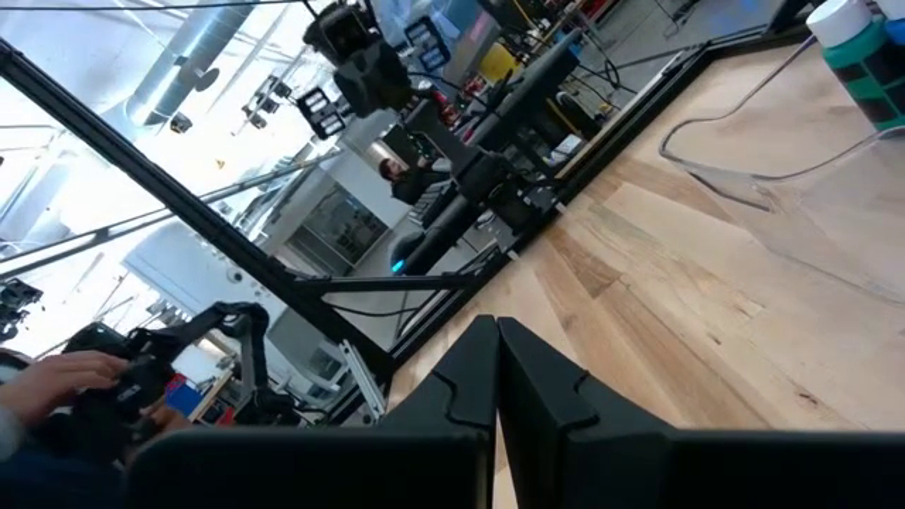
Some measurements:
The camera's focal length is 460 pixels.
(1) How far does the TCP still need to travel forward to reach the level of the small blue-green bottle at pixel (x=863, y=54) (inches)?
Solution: About 8.7 inches, forward only.
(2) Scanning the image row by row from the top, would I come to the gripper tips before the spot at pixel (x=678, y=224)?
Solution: No.
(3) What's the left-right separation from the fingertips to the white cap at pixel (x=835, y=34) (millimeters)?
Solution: Approximately 234 millimeters to the right.
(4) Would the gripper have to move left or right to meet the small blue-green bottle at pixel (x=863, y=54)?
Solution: From what I can see, right.
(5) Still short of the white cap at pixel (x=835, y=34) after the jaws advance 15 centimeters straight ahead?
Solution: yes
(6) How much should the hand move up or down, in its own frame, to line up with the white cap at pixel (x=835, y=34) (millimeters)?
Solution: Move 86 millimeters up.
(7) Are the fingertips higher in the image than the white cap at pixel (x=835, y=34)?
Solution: No.
